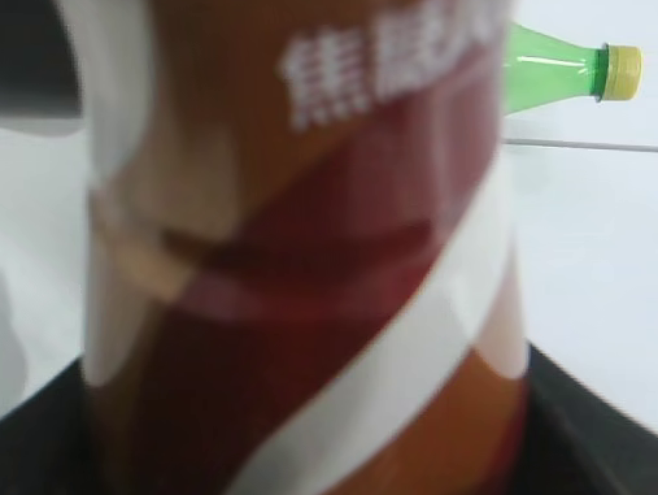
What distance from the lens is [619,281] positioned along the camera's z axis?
29.9 centimetres

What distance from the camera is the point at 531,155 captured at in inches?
11.63

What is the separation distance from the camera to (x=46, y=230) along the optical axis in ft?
0.67

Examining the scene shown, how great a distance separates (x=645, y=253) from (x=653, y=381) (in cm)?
5.8

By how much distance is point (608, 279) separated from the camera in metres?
0.30

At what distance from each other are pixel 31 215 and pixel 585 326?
237 mm

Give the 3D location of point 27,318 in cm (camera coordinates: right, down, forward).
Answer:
(-9.5, 2.3, 20.2)

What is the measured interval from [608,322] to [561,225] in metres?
0.05

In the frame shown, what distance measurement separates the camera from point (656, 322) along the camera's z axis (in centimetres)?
29.8

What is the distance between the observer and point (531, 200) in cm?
29.4

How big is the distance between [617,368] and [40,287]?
24.6 centimetres

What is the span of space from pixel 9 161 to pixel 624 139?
0.854 ft

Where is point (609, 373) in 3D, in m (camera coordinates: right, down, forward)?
(0.128, 0.057, 0.297)

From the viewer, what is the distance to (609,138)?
0.986 feet

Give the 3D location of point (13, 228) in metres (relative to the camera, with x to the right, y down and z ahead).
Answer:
(-0.096, -0.006, 0.193)

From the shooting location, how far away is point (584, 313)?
297mm

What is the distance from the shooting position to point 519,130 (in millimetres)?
296

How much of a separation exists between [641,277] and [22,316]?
0.26 meters
